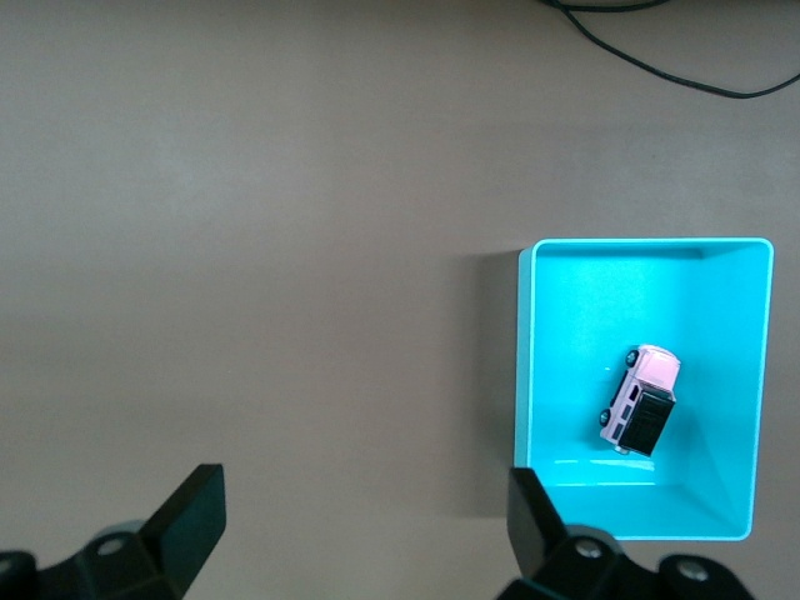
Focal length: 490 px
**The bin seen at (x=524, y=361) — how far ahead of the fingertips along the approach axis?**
12.4 in

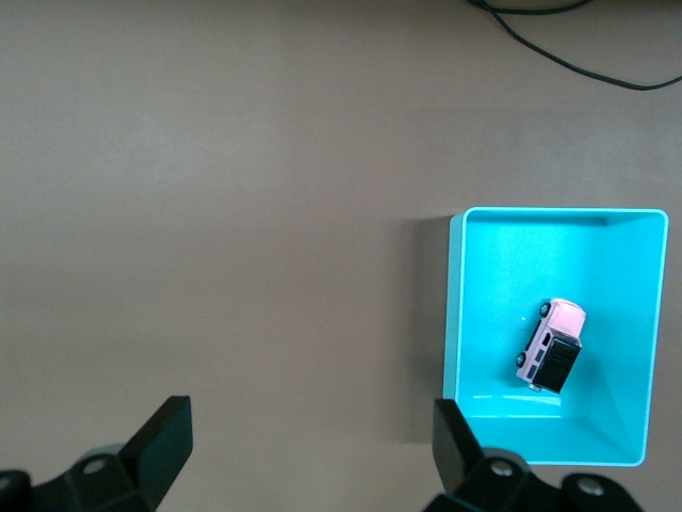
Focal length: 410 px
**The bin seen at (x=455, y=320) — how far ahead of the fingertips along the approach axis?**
11.9 in

